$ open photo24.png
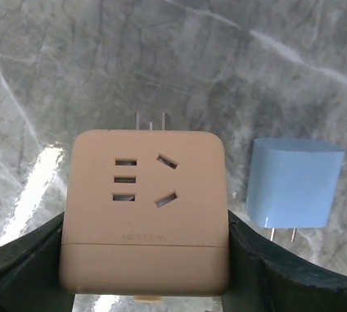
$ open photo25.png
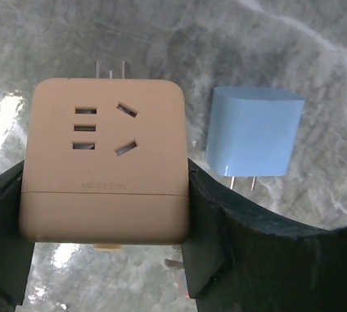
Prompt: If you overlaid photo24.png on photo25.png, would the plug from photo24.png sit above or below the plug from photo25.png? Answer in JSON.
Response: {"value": "below"}

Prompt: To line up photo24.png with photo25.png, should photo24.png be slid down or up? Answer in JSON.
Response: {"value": "up"}

